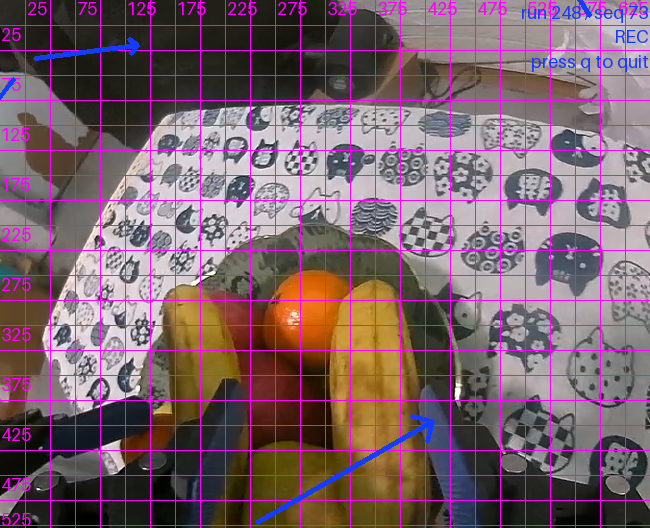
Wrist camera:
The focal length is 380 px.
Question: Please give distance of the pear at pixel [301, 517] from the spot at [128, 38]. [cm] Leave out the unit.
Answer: 67.9

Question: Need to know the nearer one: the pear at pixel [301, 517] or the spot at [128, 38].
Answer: pear at pixel [301, 517]

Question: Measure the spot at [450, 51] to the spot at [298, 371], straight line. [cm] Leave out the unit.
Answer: 82.3

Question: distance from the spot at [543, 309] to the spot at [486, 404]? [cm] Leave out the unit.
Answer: 5.7

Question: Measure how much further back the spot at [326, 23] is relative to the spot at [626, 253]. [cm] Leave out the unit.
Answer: 60.3

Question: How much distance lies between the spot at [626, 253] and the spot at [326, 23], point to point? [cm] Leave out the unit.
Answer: 83.7

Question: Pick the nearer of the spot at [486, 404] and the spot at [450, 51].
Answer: spot at [486, 404]

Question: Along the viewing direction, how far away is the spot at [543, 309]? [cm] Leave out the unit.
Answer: 17.1

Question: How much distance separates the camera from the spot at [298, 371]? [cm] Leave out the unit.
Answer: 20.0

